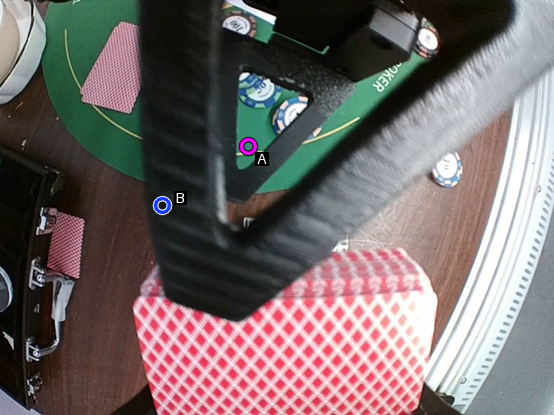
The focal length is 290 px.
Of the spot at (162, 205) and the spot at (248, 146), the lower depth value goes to the spot at (162, 205).
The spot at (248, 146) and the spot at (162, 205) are 22.4 centimetres apart.
